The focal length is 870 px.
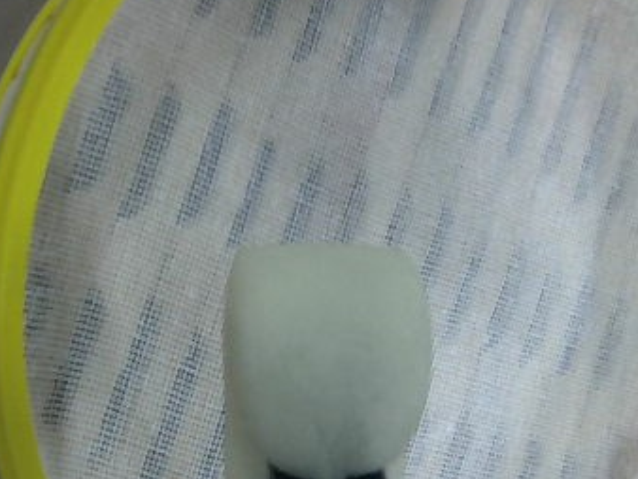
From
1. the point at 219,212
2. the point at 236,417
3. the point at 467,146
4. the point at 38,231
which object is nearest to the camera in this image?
the point at 236,417

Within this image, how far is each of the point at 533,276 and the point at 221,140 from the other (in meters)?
0.105

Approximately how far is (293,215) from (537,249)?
7.9cm

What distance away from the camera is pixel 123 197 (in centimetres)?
20.8

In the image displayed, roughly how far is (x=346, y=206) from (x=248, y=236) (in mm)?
29

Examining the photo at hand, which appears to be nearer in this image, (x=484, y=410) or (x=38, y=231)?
(x=38, y=231)

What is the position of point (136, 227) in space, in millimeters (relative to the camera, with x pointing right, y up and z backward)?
(-45, 3, -212)

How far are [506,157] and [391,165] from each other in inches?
1.47

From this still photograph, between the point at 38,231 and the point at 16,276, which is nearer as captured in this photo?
the point at 16,276

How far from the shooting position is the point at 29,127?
15.4 cm

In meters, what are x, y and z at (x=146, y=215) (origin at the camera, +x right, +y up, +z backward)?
(-0.042, 0.006, -0.212)

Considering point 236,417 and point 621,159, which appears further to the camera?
point 621,159

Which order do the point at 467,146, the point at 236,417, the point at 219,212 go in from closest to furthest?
the point at 236,417 < the point at 219,212 < the point at 467,146

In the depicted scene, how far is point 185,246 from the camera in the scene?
0.218 meters

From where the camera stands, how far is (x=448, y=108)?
24.5 cm

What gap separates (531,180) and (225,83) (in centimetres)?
9.8

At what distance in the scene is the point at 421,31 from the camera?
236 millimetres

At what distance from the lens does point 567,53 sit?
0.832 ft

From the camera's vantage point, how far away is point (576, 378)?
270 mm

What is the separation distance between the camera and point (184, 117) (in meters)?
0.212

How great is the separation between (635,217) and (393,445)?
5.82 inches

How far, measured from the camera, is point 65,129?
0.195 m

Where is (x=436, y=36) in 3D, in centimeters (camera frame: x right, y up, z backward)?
(3.2, 5.6, -23.9)
